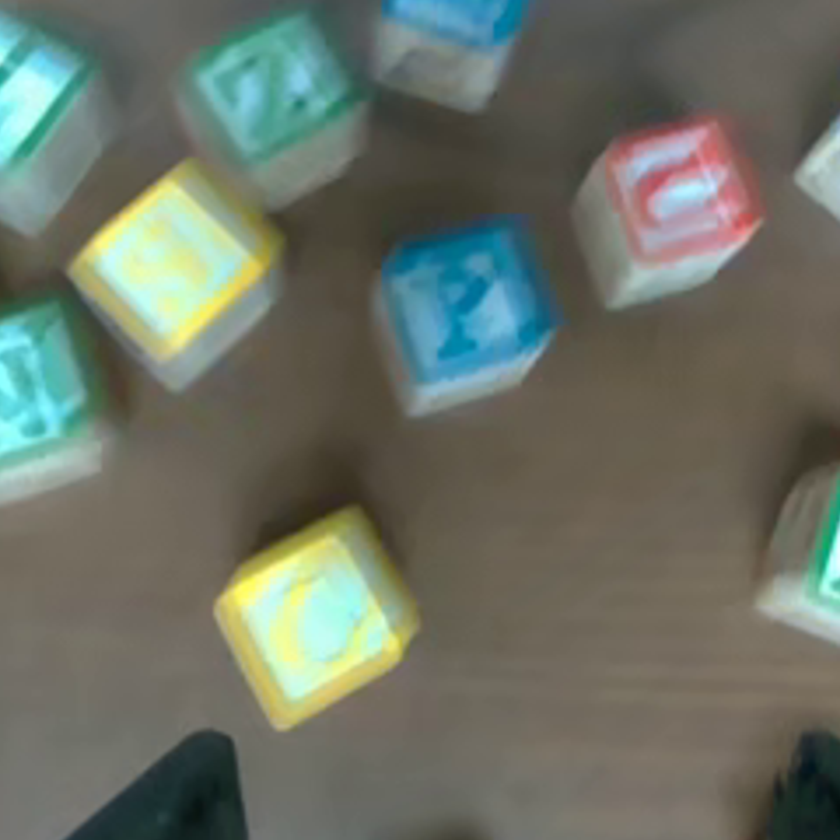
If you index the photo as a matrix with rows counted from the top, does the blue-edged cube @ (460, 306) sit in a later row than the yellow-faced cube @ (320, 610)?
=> No.
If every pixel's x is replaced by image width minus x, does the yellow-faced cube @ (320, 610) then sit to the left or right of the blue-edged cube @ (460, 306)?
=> Right.
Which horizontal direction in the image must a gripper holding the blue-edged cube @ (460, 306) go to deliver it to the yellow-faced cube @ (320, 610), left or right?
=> Left.
